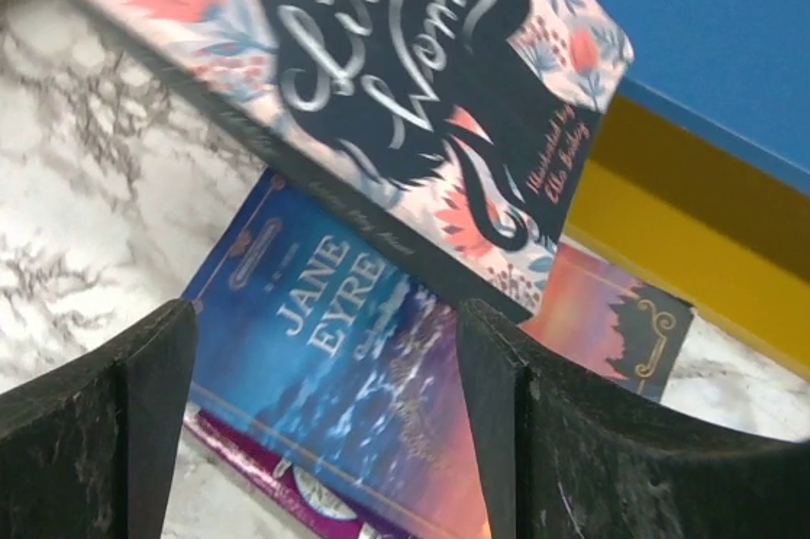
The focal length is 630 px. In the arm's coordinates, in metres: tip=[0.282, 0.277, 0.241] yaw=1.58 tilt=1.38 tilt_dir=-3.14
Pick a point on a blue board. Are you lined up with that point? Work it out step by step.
Blue board: pixel (783, 3)
Going straight down, the gripper lands at: (318, 429)
Gap right in the picture ~ 0.239 m
Gap up in the picture ~ 0.206 m
Picture right, in the arm's axes = (cos(yaw), sin(yaw)) = (cos(1.58), sin(1.58)) = (-0.009, 1.000)
Picture up, in the arm's axes = (-sin(yaw), cos(yaw)) = (-1.000, -0.009)
Move = gap right * picture right + gap up * picture up = 0.239 * (-0.009, 1.000) + 0.206 * (-1.000, -0.009) = (-0.208, 0.237) m
Target = tip + move = (0.282, 0.277) + (-0.208, 0.237) = (0.074, 0.514) m
Length of the move = sqrt((-0.208)**2 + 0.237**2) = 0.315 m
Lined up (within 0.02 m)? 0.315 >= 0.02, so no
